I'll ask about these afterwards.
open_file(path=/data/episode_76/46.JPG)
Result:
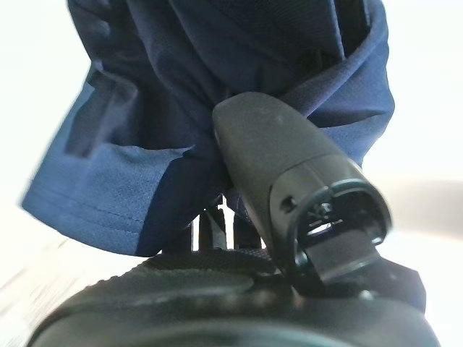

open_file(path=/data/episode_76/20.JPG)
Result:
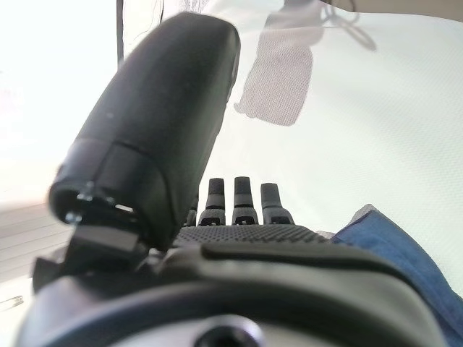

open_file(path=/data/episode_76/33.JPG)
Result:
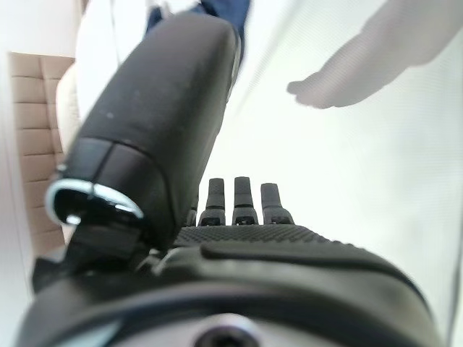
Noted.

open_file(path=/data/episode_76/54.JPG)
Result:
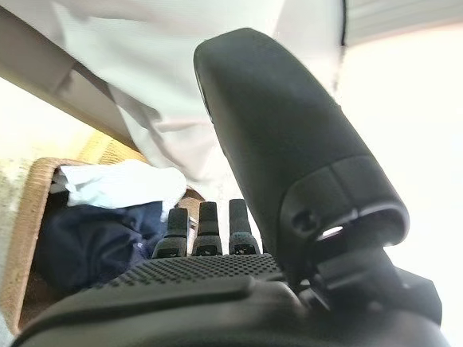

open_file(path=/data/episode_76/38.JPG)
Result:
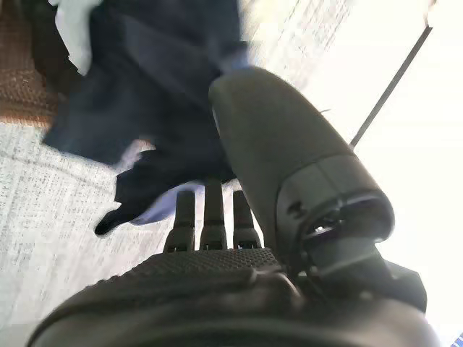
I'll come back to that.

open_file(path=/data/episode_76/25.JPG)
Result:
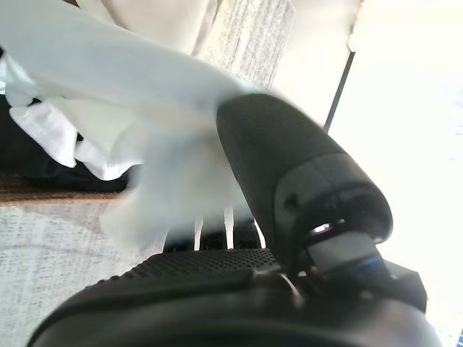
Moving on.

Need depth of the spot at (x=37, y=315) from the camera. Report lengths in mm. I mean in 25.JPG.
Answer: 742mm
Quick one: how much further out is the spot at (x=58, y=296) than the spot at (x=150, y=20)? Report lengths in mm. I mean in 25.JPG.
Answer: 333mm
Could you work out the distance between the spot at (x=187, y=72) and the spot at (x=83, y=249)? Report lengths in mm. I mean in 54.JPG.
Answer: 388mm
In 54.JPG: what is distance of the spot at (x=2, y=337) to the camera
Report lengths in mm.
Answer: 633mm
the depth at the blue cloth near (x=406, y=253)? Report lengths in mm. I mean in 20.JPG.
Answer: 247mm
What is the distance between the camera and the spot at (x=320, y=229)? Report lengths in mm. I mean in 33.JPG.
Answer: 331mm
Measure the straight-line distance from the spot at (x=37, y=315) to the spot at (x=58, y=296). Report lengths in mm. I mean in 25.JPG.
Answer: 79mm
